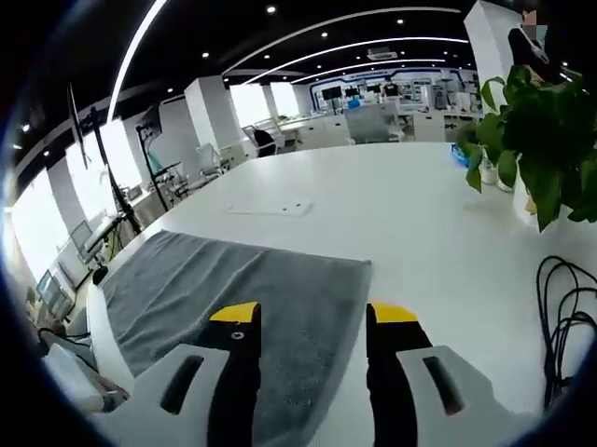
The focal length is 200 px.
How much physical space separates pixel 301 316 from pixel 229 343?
16.6 centimetres

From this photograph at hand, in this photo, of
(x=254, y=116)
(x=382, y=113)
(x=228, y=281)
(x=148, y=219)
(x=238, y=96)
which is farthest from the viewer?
(x=254, y=116)

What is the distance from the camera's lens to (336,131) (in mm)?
2425

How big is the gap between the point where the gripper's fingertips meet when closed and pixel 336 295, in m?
0.110

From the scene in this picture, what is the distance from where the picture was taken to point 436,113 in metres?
1.745

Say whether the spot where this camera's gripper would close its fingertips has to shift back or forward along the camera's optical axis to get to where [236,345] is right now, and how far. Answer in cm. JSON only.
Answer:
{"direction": "back", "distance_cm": 6.6}

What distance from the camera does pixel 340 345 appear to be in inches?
6.70

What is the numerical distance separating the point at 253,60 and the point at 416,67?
16.461ft

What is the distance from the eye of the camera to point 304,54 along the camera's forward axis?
4045mm

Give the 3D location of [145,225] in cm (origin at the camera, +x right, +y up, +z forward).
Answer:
(-316.3, -15.4, 285.5)

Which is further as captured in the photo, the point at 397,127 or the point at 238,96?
the point at 238,96

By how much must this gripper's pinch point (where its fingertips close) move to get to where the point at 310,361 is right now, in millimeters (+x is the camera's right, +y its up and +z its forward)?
(-10, -90, 33)

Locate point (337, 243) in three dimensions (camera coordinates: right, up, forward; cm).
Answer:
(4.6, -4.1, 31.5)

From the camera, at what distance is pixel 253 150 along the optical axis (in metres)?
3.406

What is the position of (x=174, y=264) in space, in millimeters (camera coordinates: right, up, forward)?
(-303, -107, 365)

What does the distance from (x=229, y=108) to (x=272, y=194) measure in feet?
15.320

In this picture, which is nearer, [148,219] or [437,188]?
[437,188]

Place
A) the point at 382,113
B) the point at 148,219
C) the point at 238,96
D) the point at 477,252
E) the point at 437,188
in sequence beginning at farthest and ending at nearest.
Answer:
the point at 238,96 > the point at 148,219 > the point at 382,113 > the point at 437,188 > the point at 477,252

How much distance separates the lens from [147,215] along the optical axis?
255.1 centimetres

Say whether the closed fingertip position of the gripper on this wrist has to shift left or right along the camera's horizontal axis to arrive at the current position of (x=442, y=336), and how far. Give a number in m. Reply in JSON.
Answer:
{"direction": "right", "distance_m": 0.126}

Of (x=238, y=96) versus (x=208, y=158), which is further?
(x=238, y=96)

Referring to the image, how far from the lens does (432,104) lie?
2.202m

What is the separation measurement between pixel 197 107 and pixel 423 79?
6.569 meters

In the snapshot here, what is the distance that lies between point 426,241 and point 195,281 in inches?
15.50

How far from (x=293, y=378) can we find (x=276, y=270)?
0.168 meters

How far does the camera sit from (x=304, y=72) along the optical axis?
553.4 centimetres

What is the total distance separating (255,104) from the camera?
17.079ft
